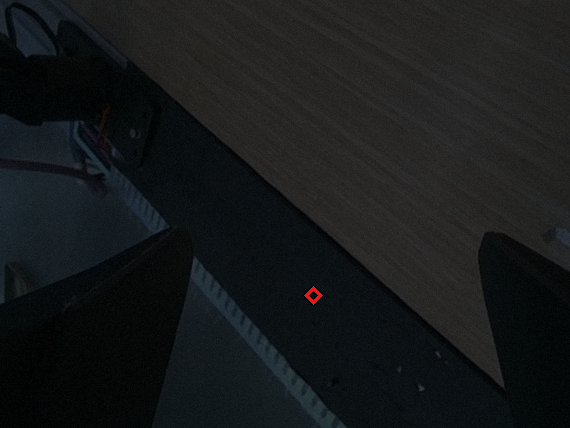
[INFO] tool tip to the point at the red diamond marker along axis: 9.5 cm
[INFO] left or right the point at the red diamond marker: left
